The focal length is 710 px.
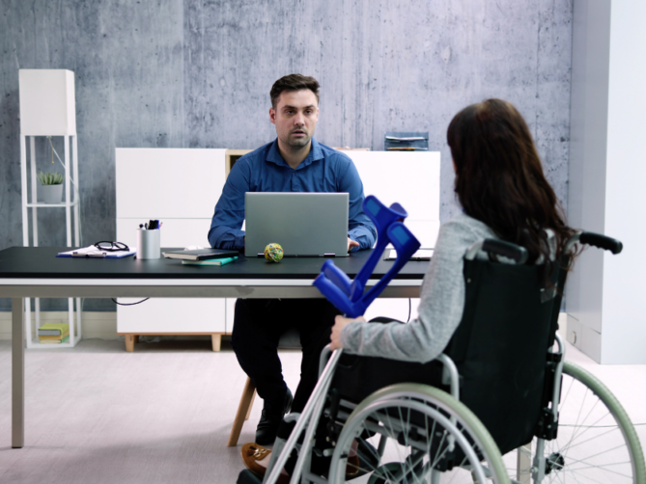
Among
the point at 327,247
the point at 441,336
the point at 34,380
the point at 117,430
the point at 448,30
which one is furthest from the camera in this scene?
the point at 448,30

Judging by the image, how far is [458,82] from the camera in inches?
185

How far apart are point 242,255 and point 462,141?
1.18 meters

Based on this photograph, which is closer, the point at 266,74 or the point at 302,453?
the point at 302,453

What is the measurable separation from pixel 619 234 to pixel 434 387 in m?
2.85

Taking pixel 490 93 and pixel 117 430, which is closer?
pixel 117 430

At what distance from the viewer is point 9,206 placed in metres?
4.79

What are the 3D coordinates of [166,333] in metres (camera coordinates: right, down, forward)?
(-0.95, 0.56, 4.42)

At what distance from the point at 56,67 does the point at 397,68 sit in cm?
220

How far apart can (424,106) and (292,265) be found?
273 centimetres

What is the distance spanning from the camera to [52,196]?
14.7 feet

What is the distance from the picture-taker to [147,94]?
4723 mm

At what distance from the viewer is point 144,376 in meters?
3.88

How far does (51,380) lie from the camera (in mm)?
3812

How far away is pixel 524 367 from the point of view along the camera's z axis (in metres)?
1.57

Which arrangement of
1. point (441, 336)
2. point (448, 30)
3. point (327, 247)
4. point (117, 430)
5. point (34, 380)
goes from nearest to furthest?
point (441, 336)
point (327, 247)
point (117, 430)
point (34, 380)
point (448, 30)

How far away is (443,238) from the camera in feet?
4.92

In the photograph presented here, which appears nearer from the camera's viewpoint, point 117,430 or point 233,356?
point 117,430

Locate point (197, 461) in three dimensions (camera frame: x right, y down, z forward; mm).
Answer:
(-462, 814, 2671)

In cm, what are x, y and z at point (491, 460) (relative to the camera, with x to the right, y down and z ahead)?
(33, 43, 137)

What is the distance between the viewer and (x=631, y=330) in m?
4.02

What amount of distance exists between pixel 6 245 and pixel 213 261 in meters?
3.05

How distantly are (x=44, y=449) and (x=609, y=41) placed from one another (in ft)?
11.5
